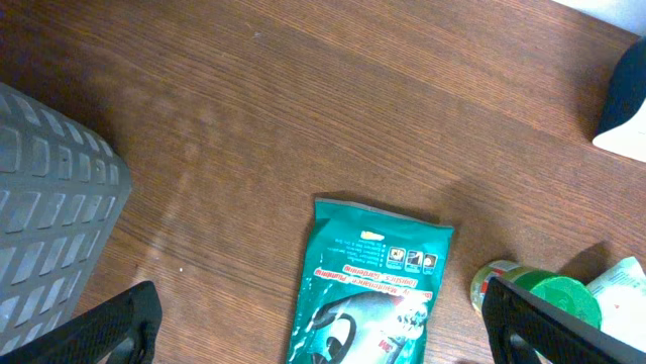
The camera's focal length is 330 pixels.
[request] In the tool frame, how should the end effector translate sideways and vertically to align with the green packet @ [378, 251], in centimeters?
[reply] To center the green packet @ [378, 251] on the tool axis, the gripper moves 5.2 cm right and 12.5 cm down.
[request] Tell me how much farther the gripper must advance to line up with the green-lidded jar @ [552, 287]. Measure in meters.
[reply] 0.125 m ahead.
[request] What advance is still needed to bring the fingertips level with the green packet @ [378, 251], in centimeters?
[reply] 18.3 cm.
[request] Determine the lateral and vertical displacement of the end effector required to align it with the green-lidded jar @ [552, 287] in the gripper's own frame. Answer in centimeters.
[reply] It's 18.3 cm right and 11.7 cm down in the gripper's frame.
